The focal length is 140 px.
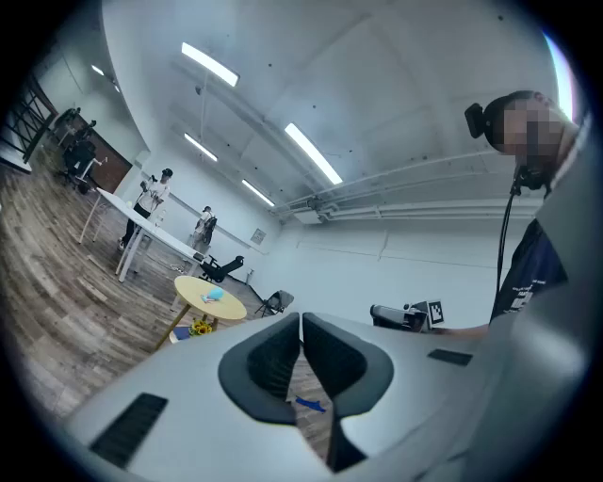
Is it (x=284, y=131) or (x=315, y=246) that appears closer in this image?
(x=284, y=131)

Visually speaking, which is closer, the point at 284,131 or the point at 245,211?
the point at 284,131

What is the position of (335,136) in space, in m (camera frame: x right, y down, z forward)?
(0.677, -2.190, 2.651)

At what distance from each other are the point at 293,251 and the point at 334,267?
208.4 cm

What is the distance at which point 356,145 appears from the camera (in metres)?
2.613

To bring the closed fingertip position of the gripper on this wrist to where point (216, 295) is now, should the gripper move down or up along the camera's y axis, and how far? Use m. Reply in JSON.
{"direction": "down", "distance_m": 0.427}

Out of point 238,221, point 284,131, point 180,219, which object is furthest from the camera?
point 238,221

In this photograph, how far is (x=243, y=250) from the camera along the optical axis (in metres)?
6.119

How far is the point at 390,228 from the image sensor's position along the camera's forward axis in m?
2.976

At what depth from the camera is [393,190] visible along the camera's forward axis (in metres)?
3.147

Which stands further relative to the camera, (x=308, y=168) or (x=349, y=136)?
(x=308, y=168)

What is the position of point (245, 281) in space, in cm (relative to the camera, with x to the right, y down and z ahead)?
(-274.7, 203.6, 620.7)

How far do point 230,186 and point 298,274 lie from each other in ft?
15.361

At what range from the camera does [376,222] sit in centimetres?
333.8

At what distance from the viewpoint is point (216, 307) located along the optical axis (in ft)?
3.044

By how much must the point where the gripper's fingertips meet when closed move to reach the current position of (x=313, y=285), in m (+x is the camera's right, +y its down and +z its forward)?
(0.230, 1.220, 3.595)

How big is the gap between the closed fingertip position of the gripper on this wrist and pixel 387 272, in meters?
2.988

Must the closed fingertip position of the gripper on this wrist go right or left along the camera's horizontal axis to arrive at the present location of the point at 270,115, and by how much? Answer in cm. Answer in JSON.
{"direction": "left", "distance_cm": 80.3}

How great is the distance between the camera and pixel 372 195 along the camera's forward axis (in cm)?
362.4

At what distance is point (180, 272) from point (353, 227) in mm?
4711

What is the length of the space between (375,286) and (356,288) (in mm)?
413

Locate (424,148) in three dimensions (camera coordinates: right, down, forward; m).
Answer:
(2.264, -1.707, 1.940)

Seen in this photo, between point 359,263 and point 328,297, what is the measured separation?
1076 millimetres

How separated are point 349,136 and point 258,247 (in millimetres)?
5648

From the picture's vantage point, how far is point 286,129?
6.591 ft

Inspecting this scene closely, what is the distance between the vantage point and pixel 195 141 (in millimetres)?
3291

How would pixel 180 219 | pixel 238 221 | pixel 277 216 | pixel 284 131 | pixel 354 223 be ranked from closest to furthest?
pixel 284 131 → pixel 354 223 → pixel 180 219 → pixel 238 221 → pixel 277 216
